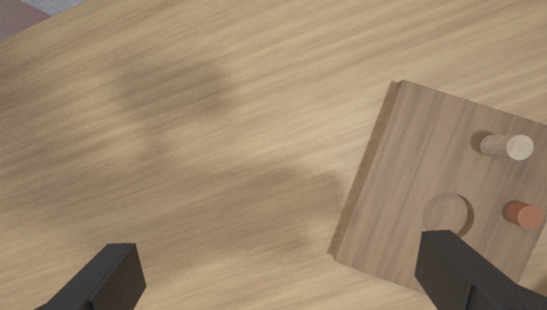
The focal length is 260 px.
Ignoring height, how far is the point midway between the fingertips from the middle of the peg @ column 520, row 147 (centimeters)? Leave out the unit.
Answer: 13.0
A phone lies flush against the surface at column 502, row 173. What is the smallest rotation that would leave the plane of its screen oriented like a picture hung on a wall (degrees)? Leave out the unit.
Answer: 90
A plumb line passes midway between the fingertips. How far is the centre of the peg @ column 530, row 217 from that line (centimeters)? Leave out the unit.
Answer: 14.1
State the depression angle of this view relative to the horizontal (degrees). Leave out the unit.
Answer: 83
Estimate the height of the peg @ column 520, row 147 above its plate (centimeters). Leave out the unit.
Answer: 2.0
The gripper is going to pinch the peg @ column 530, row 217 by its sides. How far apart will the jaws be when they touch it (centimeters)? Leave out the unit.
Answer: 1.4
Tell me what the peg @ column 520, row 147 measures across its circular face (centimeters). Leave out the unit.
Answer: 1.3
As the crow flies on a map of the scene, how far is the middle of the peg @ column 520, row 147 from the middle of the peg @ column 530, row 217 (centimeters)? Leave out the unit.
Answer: 4.4
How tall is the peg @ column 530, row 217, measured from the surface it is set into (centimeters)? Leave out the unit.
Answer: 0.8
